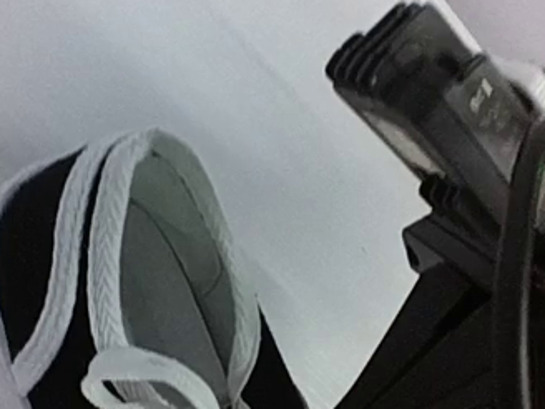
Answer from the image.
### What is the range offset of pixel (353, 278) behind pixel (195, 248)?
around 0.131m

### Depth check: is pixel (339, 65) in front of pixel (486, 37) from the camera's point of view? True or false?
true

### Quick one: pixel (416, 192) or pixel (29, 374), which is farther out from the camera?
pixel (416, 192)

### From where this photo was taken, how far away is pixel (486, 369)?
around 0.131m

